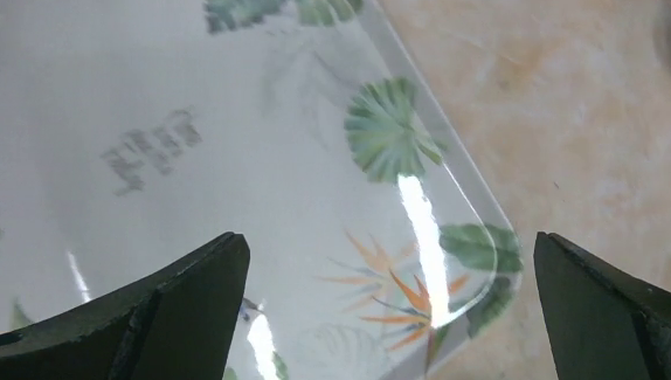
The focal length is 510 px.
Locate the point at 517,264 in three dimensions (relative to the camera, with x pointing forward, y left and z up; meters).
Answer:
(0.336, -0.125, -0.051)

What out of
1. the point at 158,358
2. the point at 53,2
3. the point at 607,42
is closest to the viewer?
the point at 158,358

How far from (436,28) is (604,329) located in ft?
0.914

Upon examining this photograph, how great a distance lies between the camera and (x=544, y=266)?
135mm

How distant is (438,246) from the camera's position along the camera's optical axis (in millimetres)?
339

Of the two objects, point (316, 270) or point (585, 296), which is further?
point (316, 270)

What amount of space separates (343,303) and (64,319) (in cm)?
25.1

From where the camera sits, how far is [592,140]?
0.360 meters

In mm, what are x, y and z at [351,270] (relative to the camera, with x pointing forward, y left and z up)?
(329, -11, -52)

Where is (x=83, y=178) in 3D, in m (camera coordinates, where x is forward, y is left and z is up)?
(0.300, 0.141, 0.007)

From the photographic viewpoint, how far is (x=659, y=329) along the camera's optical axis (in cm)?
7.7

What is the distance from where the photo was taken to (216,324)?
0.418 feet

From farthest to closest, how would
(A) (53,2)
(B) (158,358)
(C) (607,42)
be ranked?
(C) (607,42)
(A) (53,2)
(B) (158,358)

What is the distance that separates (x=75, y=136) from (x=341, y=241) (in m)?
0.165

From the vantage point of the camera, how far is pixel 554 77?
1.160ft

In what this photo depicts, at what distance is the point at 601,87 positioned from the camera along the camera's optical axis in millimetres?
360

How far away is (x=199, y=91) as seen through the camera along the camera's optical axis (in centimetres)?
30.8

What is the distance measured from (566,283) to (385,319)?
227 millimetres

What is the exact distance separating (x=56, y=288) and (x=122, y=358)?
0.250m

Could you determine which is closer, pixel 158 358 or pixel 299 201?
pixel 158 358

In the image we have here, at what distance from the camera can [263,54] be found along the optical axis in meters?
0.314

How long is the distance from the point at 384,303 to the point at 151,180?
0.163m

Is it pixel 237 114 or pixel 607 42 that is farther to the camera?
pixel 607 42
